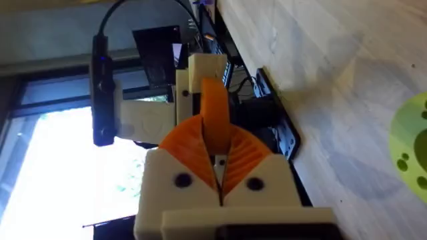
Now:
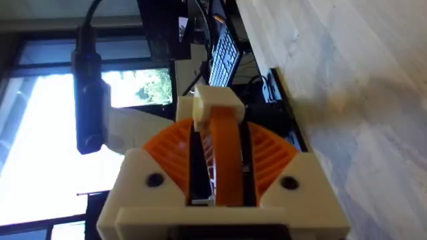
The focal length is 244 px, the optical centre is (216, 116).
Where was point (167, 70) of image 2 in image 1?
[165, 96]
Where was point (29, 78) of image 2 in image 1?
[31, 117]
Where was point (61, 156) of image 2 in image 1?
[65, 191]
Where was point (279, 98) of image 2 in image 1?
[268, 92]
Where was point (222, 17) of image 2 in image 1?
[212, 35]
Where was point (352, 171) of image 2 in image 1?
[334, 135]
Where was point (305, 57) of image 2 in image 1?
[285, 50]
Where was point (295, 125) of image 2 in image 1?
[285, 113]
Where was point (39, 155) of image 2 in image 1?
[43, 191]
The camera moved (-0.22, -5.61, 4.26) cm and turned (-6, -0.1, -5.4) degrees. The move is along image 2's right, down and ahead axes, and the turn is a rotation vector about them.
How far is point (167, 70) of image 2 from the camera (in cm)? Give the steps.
Same point in image 1: (165, 96)
Lens distortion: small
Corrected for the turn = (165, 96) rotated by (6, 0.1, 5.4) degrees = (168, 65)
Parallax in y = 65 - 70 = -5 px, too small to triangulate
Depth by eye ≈ 300.3 cm
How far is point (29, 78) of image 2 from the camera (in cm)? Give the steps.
Same point in image 1: (31, 117)
Lens distortion: small
Corrected for the turn = (31, 117) rotated by (6, 0.1, 5.4) degrees = (32, 74)
Parallax in y = 74 - 78 = -4 px, too small to triangulate
Depth by eye ≈ 277.3 cm
